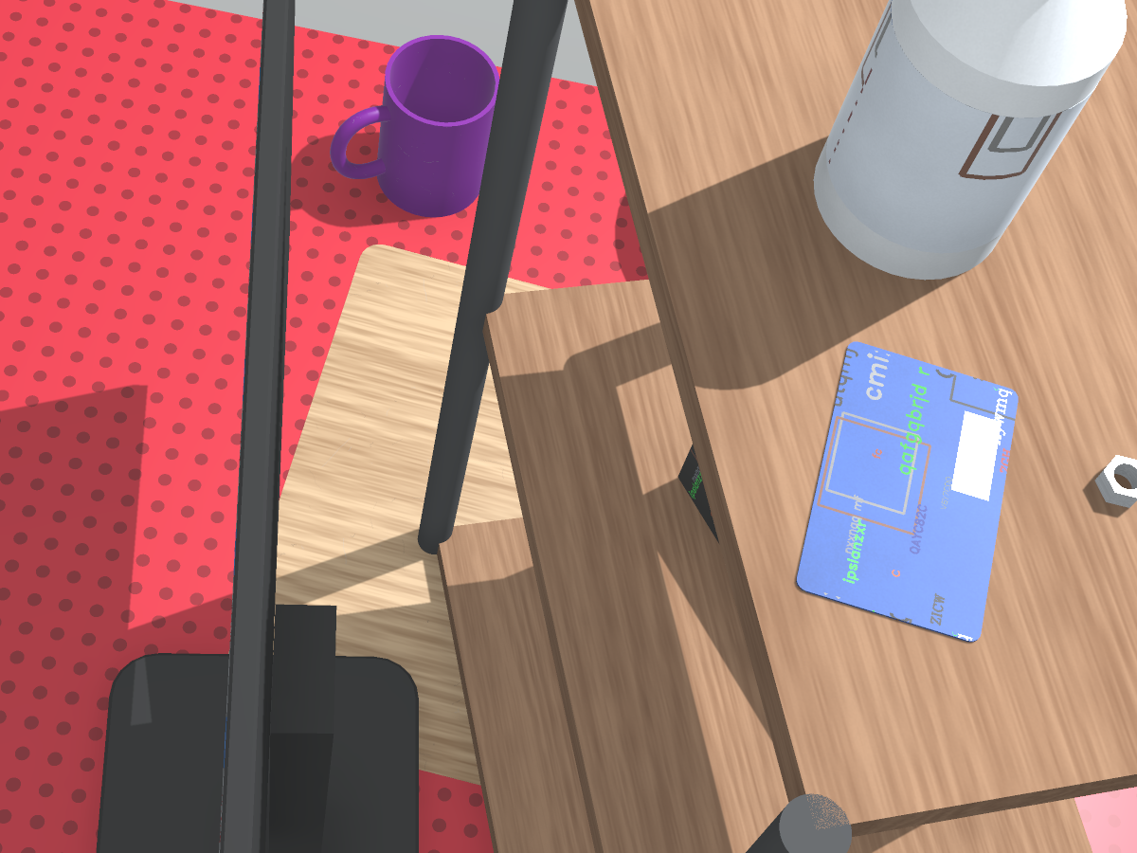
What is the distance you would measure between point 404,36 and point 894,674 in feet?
3.800

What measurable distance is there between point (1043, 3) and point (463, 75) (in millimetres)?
723

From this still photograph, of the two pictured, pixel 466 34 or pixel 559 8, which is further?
pixel 466 34

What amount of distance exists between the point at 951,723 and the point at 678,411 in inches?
13.70

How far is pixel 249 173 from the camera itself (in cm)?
118.0

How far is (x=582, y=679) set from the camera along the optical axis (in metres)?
0.758

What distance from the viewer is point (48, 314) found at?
1110 mm

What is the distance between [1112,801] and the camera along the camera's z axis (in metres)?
1.061

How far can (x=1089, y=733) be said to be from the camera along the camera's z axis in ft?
1.637

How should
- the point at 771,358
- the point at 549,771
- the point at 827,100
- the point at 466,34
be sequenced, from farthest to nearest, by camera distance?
1. the point at 466,34
2. the point at 549,771
3. the point at 827,100
4. the point at 771,358

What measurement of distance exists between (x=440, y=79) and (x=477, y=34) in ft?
1.290

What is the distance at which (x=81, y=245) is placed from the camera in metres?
1.136

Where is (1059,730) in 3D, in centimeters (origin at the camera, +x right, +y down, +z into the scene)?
(13.5, 8.4, 49.8)

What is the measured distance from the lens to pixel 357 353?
1128 mm

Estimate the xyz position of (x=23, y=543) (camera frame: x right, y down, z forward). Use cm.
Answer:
(-31.2, 6.7, 103.7)

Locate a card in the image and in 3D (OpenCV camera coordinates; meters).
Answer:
(910, 492), at (0.099, 0.019, 0.526)

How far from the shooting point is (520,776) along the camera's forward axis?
3.277 ft

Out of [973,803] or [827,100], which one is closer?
[973,803]
